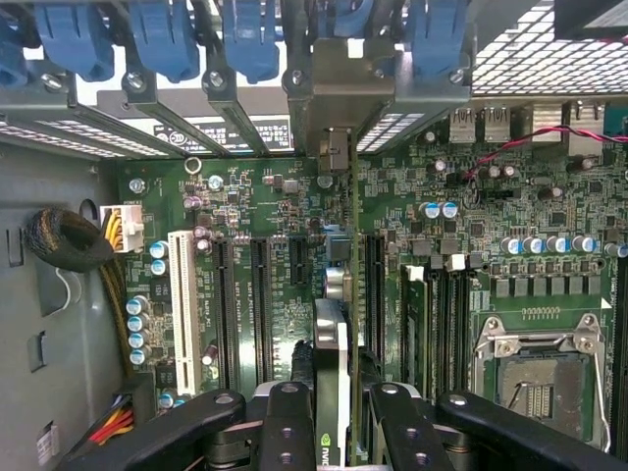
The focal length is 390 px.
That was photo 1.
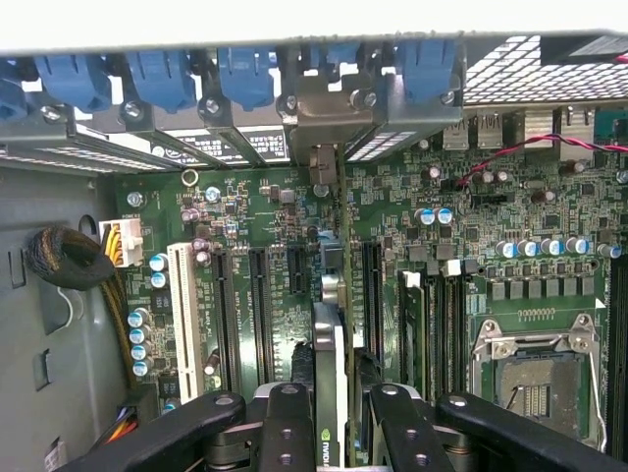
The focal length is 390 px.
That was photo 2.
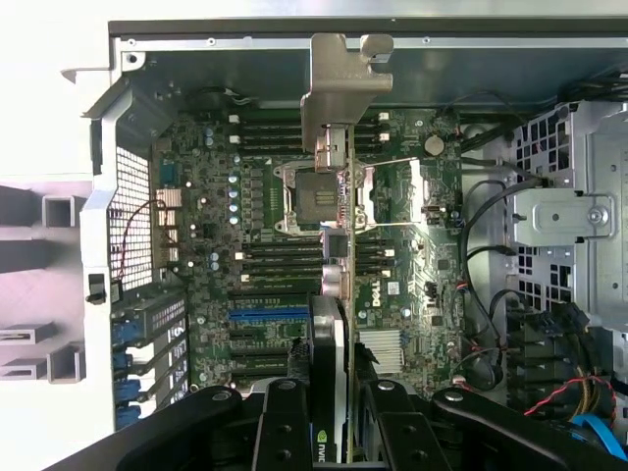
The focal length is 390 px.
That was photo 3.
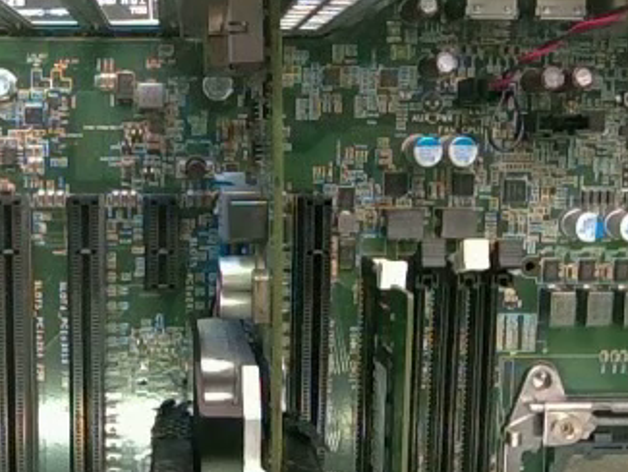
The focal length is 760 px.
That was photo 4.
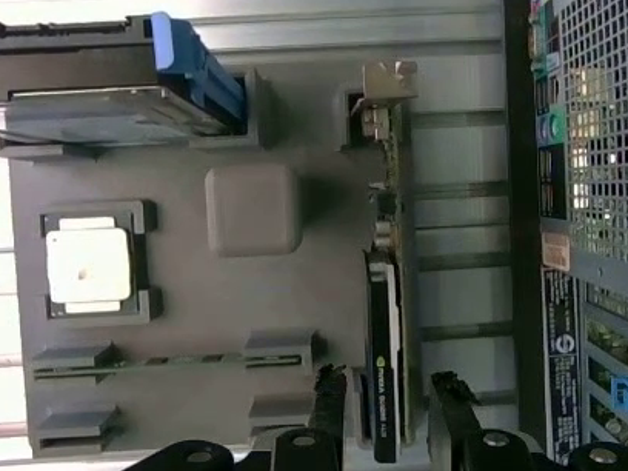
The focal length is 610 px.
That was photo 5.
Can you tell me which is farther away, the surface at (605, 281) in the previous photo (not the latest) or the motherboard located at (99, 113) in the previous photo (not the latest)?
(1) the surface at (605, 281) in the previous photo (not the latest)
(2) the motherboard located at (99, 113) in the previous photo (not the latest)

(1)

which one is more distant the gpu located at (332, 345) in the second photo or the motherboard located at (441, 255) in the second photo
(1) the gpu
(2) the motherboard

(2)

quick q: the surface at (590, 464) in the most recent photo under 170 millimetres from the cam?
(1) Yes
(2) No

(1)

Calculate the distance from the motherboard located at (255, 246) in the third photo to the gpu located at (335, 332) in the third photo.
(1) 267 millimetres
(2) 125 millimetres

(1)

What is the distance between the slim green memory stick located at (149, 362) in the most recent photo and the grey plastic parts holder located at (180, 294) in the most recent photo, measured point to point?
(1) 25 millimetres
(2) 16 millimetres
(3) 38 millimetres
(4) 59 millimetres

(3)

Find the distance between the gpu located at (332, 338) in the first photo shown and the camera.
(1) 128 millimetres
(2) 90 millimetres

(1)

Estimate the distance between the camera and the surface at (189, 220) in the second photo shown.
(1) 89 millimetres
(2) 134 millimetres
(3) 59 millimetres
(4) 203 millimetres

(4)

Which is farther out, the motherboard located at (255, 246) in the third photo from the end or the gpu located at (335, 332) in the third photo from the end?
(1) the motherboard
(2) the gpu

(1)

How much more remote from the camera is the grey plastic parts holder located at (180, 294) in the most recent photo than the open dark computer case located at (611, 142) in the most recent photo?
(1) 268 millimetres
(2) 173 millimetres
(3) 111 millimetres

(3)

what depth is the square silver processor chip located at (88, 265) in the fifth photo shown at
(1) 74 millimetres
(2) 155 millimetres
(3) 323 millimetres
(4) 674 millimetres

(3)

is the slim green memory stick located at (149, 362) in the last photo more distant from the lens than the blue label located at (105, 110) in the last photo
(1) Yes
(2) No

(1)

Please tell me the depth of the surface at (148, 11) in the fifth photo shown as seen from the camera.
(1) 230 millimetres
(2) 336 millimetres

(2)

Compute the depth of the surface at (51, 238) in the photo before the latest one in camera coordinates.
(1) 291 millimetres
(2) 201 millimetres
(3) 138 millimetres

(2)

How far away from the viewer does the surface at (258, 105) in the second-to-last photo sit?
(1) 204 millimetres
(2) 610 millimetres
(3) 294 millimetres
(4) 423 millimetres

(1)

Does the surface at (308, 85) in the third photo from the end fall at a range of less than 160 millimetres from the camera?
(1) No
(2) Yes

(1)

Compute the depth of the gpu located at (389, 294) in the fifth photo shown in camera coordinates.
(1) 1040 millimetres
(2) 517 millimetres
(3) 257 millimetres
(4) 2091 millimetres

(3)

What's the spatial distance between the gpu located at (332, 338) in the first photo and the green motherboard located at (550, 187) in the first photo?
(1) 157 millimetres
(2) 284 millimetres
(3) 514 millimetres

(1)

